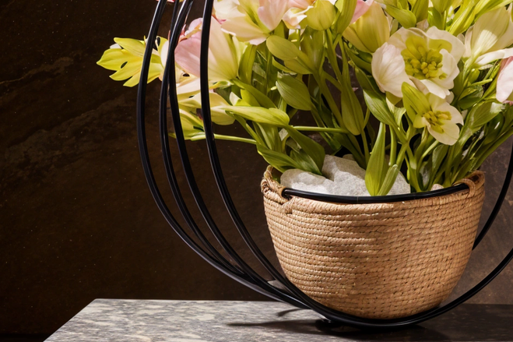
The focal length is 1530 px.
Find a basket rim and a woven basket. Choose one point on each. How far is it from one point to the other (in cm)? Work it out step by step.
Basket rim: at (372, 199), depth ≈ 105.4 cm
Woven basket: at (375, 248), depth ≈ 105.8 cm
Offset in the image plane ≈ 3.4 cm
Depth offset = 105.8 − 105.4 = 0.4 cm
Distance = √(offset in the image plane² + depth offset²) = √(3.4² + 0.4²) = 3.4 cm
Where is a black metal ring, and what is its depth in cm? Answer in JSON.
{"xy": [167, 100], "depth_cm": 108.1}
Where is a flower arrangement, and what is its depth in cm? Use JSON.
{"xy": [373, 52], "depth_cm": 106.4}
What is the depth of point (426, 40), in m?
1.037
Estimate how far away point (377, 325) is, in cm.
108.3
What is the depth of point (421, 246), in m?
1.072
